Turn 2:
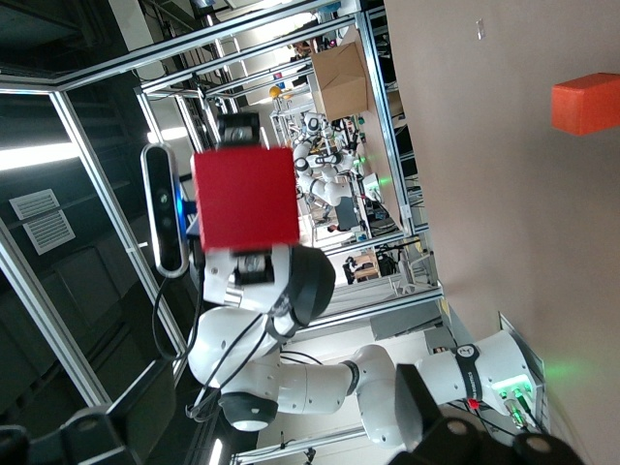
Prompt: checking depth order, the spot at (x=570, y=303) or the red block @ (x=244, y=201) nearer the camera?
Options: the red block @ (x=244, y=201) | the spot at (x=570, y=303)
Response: the red block @ (x=244, y=201)

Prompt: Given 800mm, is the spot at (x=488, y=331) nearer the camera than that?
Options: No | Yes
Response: No

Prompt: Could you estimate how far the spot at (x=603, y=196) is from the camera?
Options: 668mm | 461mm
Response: 461mm

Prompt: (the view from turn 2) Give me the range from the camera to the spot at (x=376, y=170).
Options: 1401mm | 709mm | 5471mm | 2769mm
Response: 2769mm

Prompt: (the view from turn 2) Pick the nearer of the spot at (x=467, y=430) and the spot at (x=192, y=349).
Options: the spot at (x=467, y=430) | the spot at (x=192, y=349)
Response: the spot at (x=467, y=430)

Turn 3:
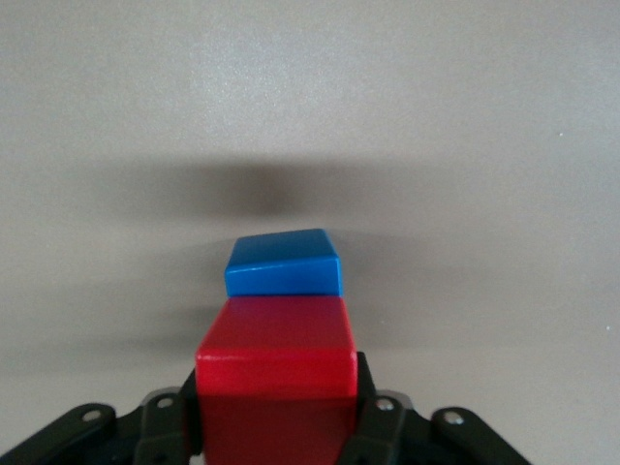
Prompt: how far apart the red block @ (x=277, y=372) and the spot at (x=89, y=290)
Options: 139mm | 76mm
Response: 139mm

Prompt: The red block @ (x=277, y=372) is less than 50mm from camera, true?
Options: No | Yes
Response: No

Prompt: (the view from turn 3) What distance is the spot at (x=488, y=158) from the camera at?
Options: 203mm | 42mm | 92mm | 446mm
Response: 203mm

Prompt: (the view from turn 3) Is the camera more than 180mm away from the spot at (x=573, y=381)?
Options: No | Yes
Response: Yes

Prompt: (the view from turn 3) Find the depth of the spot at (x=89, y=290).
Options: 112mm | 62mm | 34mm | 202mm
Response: 202mm

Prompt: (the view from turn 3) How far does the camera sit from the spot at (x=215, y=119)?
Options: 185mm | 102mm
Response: 185mm

